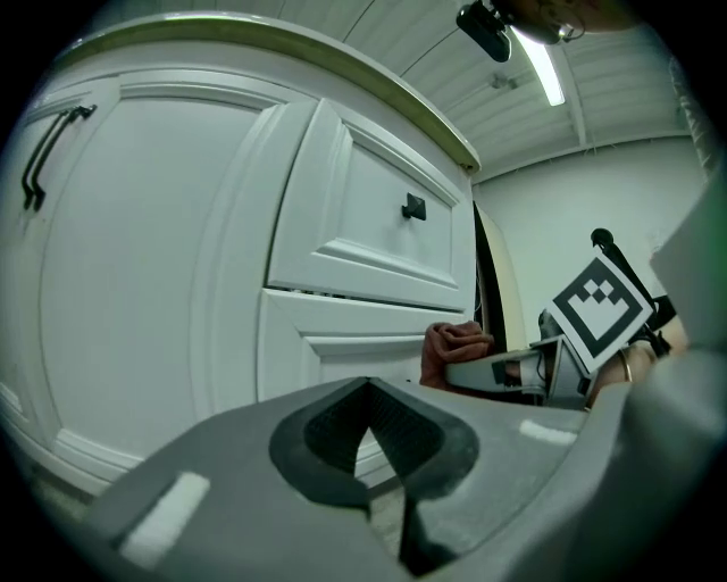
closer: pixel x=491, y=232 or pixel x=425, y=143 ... pixel x=425, y=143
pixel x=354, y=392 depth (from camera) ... 9.1 centimetres
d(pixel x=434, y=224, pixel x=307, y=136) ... 19.7 centimetres
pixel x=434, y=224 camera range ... 23.3 centimetres
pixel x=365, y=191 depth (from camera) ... 16.9 centimetres
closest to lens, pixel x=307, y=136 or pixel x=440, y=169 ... pixel x=307, y=136
